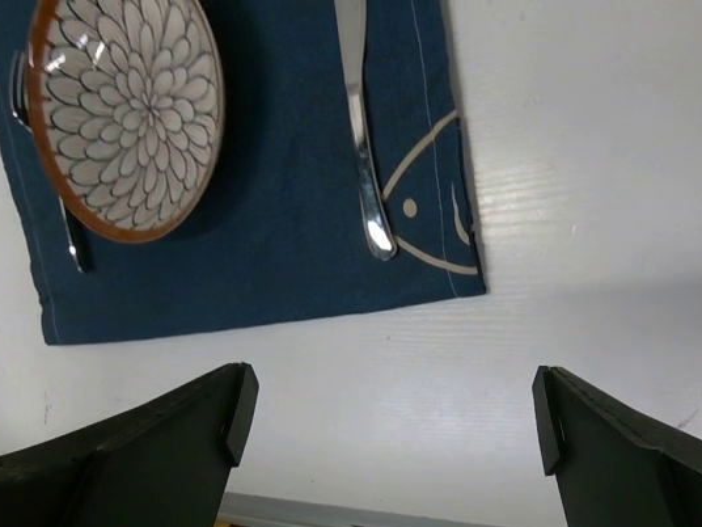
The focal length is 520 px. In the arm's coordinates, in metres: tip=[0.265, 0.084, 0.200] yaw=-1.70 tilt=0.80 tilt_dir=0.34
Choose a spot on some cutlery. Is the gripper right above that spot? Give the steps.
Cutlery: pixel (355, 46)
Spot straight below the gripper: (533, 295)
Error right in the picture ≈ -0.116 m
Error up in the picture ≈ 0.154 m
Picture right, in the arm's axes = (cos(yaw), sin(yaw)) = (cos(-1.70), sin(-1.70)) = (-0.129, -0.992)
Picture up, in the arm's axes = (-sin(yaw), cos(yaw)) = (0.992, -0.129)
Move = error right · picture right + error up · picture up = -0.116 · (-0.129, -0.992) + 0.154 · (0.992, -0.129) = (0.168, 0.095) m
Goal = tip + move = (0.265, 0.084) + (0.168, 0.095) = (0.433, 0.179) m
Distance to move = √(0.168² + 0.095²) = 0.193 m
Lined up (within 0.02 m)? 0.193 ≥ 0.02, so no
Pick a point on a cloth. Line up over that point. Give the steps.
Cloth: pixel (271, 249)
Spot straight below the gripper: (533, 295)
Error right in the picture ≈ -0.193 m
Error up in the picture ≈ 0.023 m
Picture right, in the arm's axes = (cos(yaw), sin(yaw)) = (cos(-1.70), sin(-1.70)) = (-0.129, -0.992)
Picture up, in the arm's axes = (-sin(yaw), cos(yaw)) = (0.992, -0.129)
Move = error right · picture right + error up · picture up = -0.193 · (-0.129, -0.992) + 0.023 · (0.992, -0.129) = (0.048, 0.188) m
Goal = tip + move = (0.265, 0.084) + (0.048, 0.188) = (0.313, 0.272) m
Distance to move = √(0.048² + 0.188²) = 0.194 m
Lined up before moving (within 0.02 m)? 0.194 ≥ 0.02, so no
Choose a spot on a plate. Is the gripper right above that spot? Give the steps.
Plate: pixel (126, 75)
Spot straight below the gripper: (533, 295)
Error right in the picture ≈ -0.321 m
Error up in the picture ≈ 0.159 m
Picture right, in the arm's axes = (cos(yaw), sin(yaw)) = (cos(-1.70), sin(-1.70)) = (-0.129, -0.992)
Picture up, in the arm's axes = (-sin(yaw), cos(yaw)) = (0.992, -0.129)
Move = error right · picture right + error up · picture up = -0.321 · (-0.129, -0.992) + 0.159 · (0.992, -0.129) = (0.199, 0.298) m
Goal = tip + move = (0.265, 0.084) + (0.199, 0.298) = (0.464, 0.382) m
Distance to move = √(0.199² + 0.298²) = 0.358 m
Lined up (within 0.02 m)? 0.358 ≥ 0.02, so no
